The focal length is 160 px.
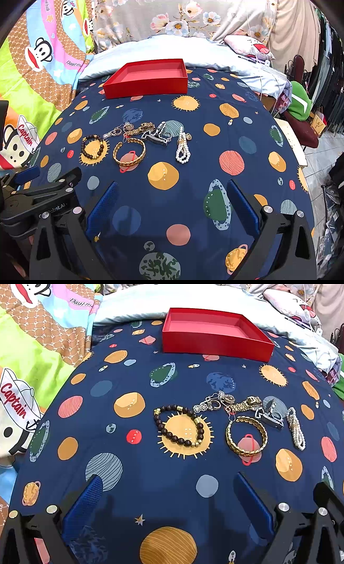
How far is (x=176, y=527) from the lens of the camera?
0.135 metres

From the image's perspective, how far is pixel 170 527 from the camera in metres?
0.136

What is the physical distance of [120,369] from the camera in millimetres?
287

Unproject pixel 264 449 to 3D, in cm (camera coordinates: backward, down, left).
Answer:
(-18.6, 3.2, -12.2)

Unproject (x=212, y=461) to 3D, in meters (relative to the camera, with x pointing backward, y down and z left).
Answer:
(-0.179, 0.042, -0.046)

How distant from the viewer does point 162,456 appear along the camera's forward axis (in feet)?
0.600

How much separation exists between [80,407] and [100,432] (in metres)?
0.071

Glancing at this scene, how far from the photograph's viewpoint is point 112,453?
184 millimetres

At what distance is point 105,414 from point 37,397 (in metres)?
0.214

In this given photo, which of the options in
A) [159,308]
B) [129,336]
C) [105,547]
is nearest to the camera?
[105,547]

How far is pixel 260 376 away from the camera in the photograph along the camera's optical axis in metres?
0.276

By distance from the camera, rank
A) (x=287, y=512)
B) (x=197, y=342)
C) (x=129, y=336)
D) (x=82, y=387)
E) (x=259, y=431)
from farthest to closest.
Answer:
(x=129, y=336) > (x=197, y=342) > (x=82, y=387) > (x=259, y=431) > (x=287, y=512)

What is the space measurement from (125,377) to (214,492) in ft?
0.752

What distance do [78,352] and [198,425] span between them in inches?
15.70

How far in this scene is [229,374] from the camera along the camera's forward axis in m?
0.275

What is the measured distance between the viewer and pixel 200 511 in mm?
145

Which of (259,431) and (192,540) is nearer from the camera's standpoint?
(192,540)

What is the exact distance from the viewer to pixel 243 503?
9.3 cm

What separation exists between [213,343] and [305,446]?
9.94 inches

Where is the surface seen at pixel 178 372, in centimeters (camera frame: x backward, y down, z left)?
(-27.7, -9.1, -1.1)

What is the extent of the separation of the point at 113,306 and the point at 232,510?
73.9 cm

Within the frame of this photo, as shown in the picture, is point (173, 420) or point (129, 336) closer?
point (173, 420)

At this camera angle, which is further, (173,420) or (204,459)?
(173,420)
